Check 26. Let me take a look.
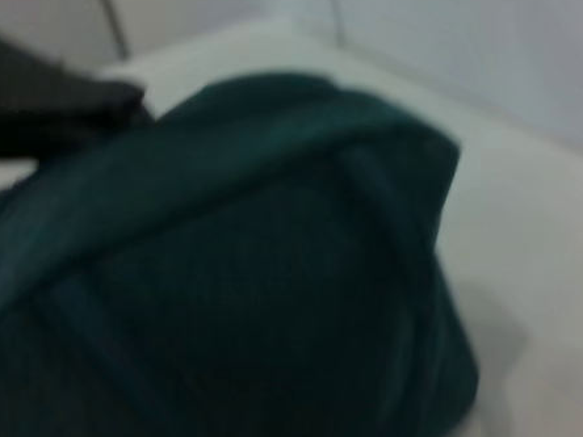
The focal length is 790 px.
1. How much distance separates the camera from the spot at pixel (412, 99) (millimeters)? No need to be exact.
Approximately 703 millimetres.
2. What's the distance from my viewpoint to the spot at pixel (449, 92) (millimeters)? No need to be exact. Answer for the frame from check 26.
Approximately 684 millimetres.
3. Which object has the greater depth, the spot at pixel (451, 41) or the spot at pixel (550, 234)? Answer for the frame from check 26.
The spot at pixel (451, 41).
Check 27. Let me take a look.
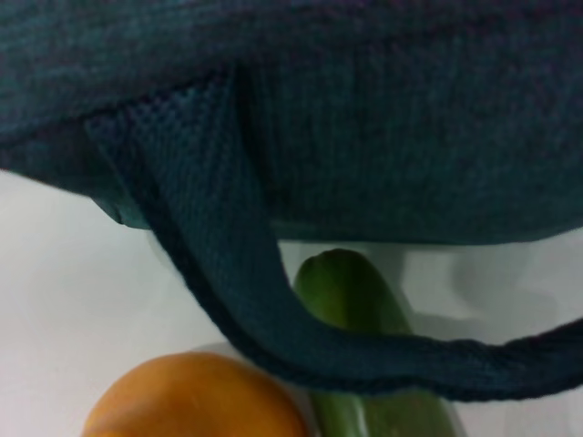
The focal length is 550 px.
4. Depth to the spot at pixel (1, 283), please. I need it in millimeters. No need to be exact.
Approximately 265 millimetres.
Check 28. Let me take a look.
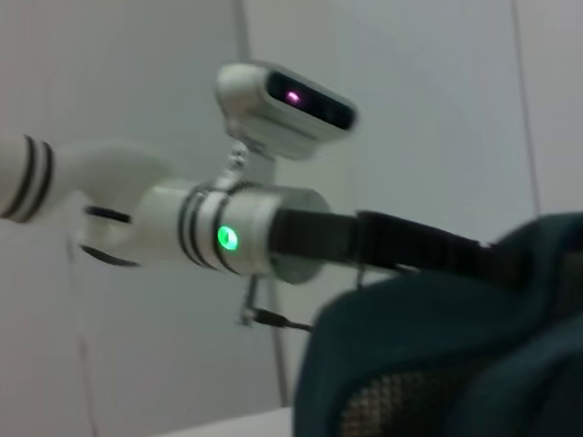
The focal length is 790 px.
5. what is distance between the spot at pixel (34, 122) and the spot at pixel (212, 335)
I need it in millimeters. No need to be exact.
Approximately 501 millimetres.
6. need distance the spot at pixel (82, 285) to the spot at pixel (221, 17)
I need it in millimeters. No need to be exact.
Approximately 539 millimetres.
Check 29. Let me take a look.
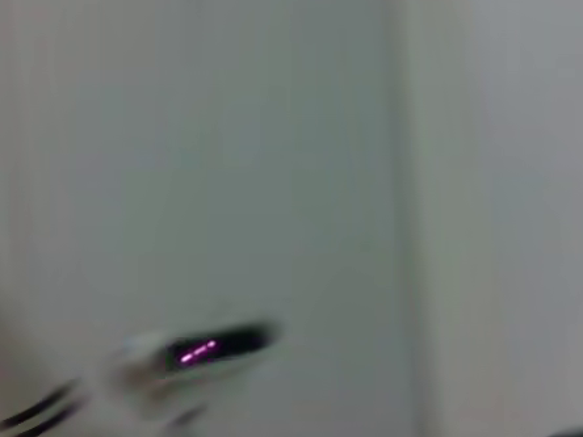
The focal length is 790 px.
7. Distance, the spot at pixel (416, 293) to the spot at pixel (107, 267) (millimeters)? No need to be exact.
Approximately 546 millimetres.
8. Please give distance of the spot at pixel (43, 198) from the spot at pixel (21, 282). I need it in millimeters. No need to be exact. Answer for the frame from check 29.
Approximately 151 millimetres.
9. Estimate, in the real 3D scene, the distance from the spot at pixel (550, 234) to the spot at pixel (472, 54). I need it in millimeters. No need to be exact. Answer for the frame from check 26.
Approximately 188 millimetres.
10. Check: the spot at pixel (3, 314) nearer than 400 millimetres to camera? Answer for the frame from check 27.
Yep.
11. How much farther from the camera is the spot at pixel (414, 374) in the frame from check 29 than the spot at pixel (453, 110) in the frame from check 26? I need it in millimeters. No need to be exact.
773 millimetres.
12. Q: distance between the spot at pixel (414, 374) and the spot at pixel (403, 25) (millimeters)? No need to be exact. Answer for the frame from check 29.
Approximately 617 millimetres.
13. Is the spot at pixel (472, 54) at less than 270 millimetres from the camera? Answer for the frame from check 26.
Nope.
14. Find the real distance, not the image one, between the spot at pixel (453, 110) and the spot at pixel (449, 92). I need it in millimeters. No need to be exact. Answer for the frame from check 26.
Approximately 24 millimetres.
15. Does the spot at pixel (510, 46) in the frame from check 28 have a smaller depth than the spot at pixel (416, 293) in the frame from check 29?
Yep.
